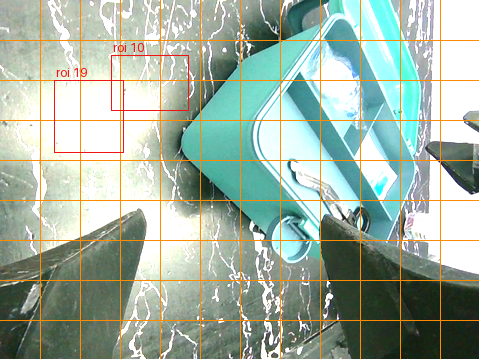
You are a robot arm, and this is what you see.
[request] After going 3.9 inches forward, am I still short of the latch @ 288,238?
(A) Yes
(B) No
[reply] B
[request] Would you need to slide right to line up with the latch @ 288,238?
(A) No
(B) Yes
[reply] B
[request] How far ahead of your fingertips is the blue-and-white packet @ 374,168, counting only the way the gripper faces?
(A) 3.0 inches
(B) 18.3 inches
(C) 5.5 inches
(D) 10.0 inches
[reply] C
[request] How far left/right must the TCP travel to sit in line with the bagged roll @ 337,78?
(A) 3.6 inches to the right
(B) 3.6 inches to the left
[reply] A
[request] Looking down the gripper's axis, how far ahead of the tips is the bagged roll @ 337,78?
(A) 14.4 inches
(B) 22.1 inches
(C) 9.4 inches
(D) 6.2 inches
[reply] D
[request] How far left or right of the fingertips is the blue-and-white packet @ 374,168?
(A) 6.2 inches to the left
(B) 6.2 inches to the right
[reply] B
